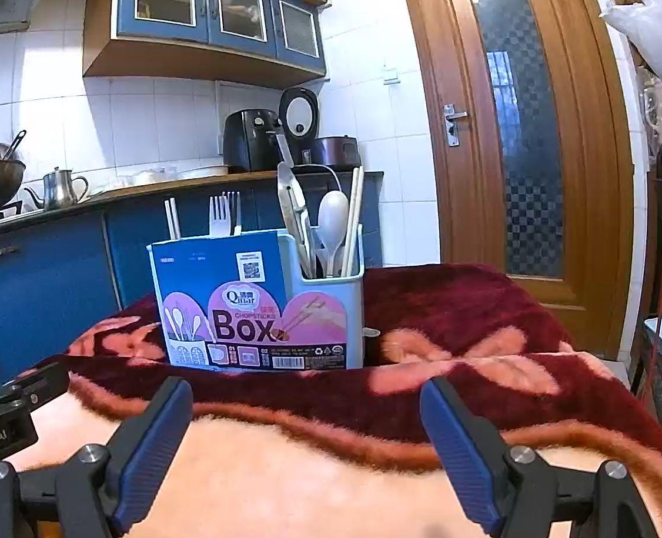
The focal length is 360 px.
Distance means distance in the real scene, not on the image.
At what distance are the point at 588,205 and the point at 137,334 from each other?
1499mm

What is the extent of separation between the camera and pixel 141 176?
40.65 inches

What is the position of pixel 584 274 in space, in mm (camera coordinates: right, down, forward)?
(1035, 8, 1203)

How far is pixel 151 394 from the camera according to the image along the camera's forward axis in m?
0.252

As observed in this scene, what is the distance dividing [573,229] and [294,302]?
1.374m

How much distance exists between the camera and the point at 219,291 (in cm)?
27.9

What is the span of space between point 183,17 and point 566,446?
4.663 feet

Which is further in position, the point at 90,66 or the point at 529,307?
the point at 90,66

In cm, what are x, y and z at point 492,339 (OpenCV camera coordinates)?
(15.6, 6.5, 31.6)

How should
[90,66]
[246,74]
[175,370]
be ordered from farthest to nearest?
[246,74] > [90,66] > [175,370]

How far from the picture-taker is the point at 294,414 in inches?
8.90

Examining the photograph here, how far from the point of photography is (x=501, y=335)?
1.041ft

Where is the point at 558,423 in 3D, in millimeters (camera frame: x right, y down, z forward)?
(142, 91, 174)

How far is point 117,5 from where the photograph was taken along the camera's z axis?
2.494ft

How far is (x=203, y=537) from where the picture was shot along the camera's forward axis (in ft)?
0.409

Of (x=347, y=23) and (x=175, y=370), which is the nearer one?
(x=175, y=370)

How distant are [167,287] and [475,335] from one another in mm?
289

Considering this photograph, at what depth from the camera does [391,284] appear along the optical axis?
0.502m

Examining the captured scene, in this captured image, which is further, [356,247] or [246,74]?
[246,74]

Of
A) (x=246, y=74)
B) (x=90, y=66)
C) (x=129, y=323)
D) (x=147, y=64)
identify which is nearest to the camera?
(x=129, y=323)

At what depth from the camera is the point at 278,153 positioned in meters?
1.338

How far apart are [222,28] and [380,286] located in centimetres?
120.8

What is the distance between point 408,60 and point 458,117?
35.9 cm
